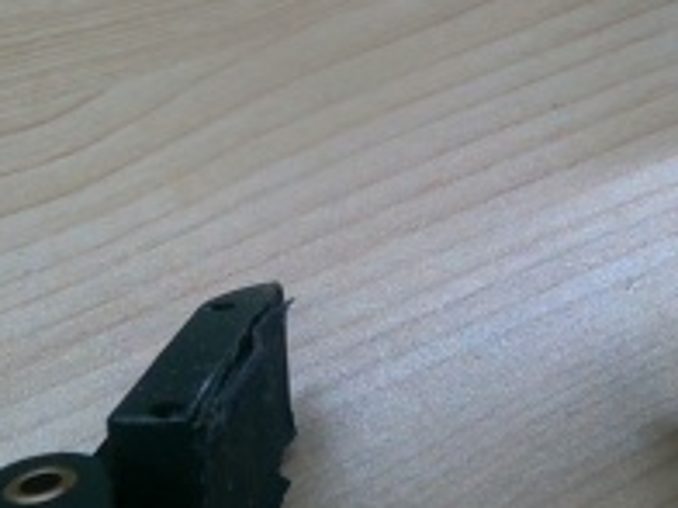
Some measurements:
> Which one's further back, the spot at pixel (x=572, y=433) or the spot at pixel (x=292, y=53)?
The spot at pixel (x=292, y=53)
> What's the depth to the spot at pixel (x=399, y=423)?
About 0.107 metres
> Along the viewing direction, how far away is the spot at pixel (x=434, y=312)?
About 0.116 metres
> Compare the spot at pixel (x=575, y=457) with the spot at pixel (x=589, y=160): which one is closer to the camera?
The spot at pixel (x=575, y=457)
> Could you estimate how far the spot at pixel (x=344, y=330) is from the camera?
About 0.116 metres
> Straight-line distance, the spot at pixel (x=589, y=160) to the spot at pixel (x=292, y=53)?
About 0.062 metres
> I need the actual distance from the spot at pixel (x=572, y=433) to the spot at pixel (x=434, y=312), not the on-screen one.
About 0.028 metres
